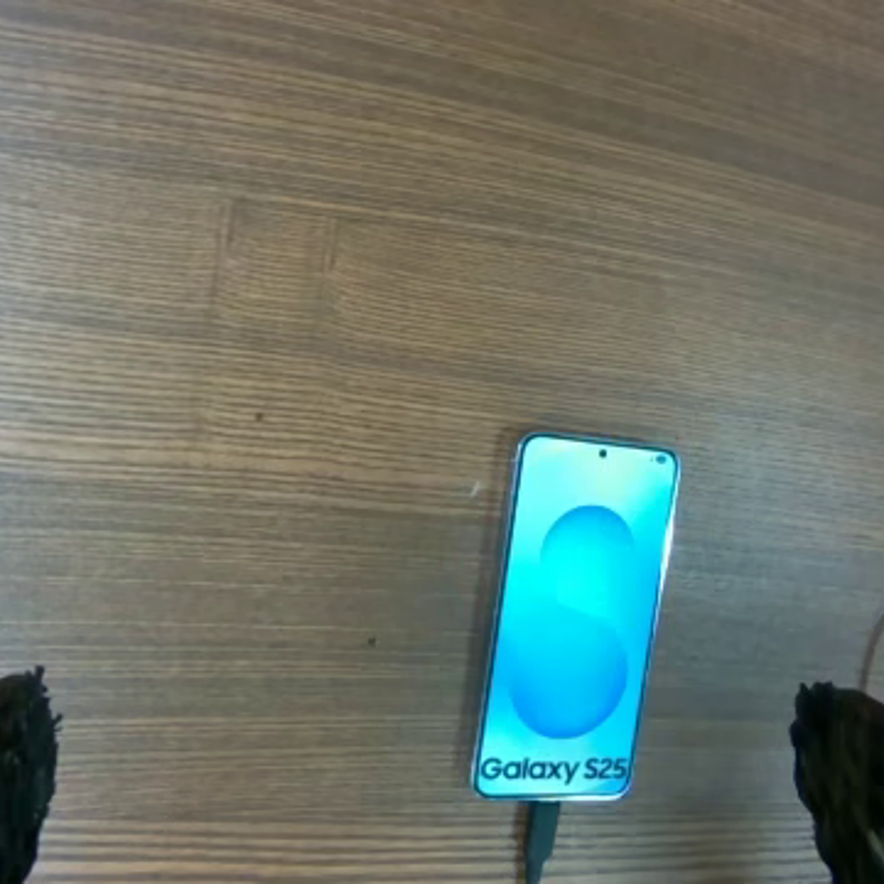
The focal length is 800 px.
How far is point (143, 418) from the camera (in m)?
0.271
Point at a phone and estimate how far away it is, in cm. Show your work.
Pixel: (590, 536)
Edge pixels: (553, 798), (601, 440)
Apparent size = sqrt((601 - 553)**2 + (798 - 440)**2) = 361 px
Physical size ~ 14.5 cm
Distance = focal length * physical size / apparent size = 800 * 14.5 / 361 = 32.1 cm
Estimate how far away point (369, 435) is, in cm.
29.4
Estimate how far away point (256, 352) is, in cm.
28.0
